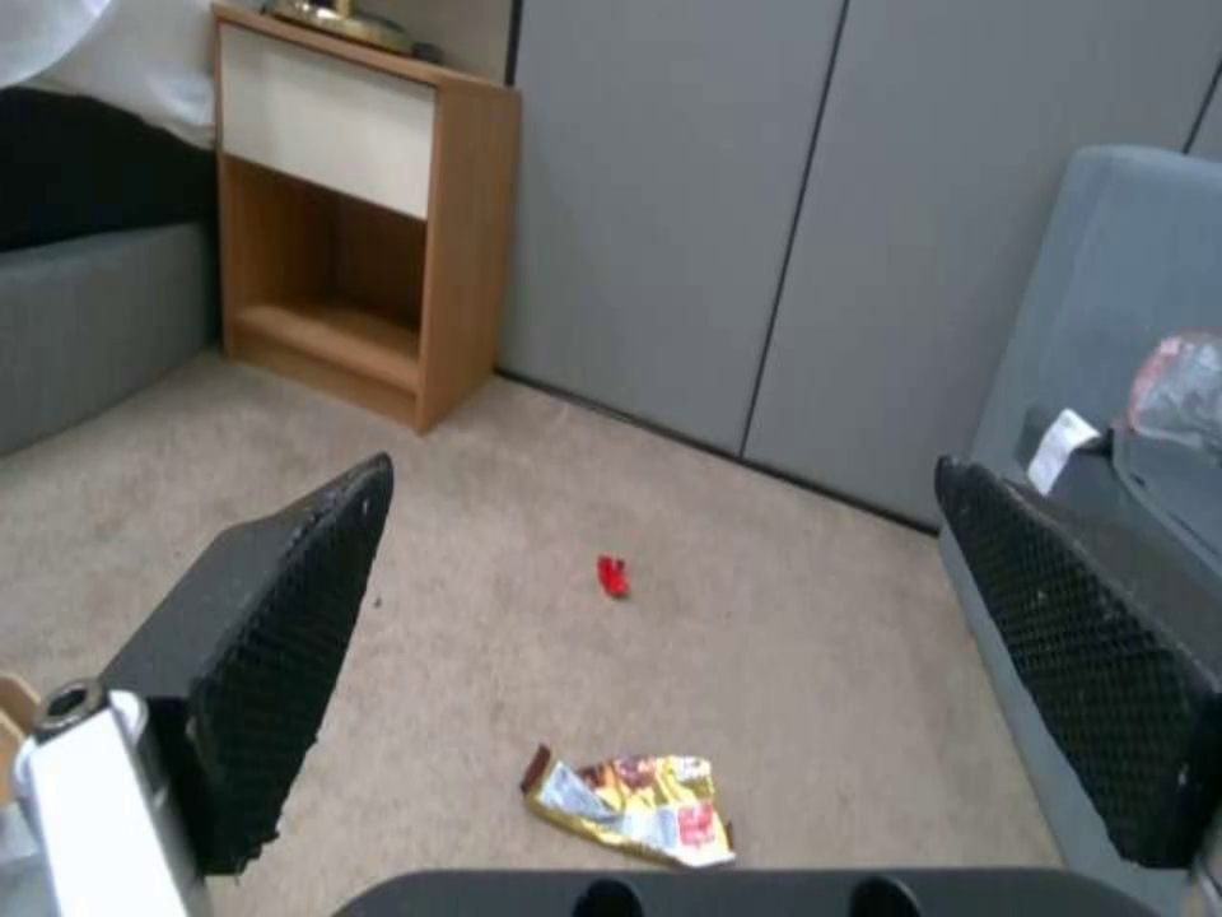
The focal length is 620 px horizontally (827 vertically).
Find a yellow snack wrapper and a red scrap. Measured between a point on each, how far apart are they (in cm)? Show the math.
Yellow snack wrapper: pixel (647, 806), depth ≈ 60.1 cm
Red scrap: pixel (612, 571), depth ≈ 93.3 cm
Gap across the image ≈ 13.2 cm
Depth gap = 93.3 − 60.1 = 33.2 cm
Distance = √(gap across the image² + depth gap²) = √(13.2² + 33.2²) = 35.7 cm
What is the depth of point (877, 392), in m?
1.27
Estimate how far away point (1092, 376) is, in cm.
98.7
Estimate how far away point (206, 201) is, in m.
1.05
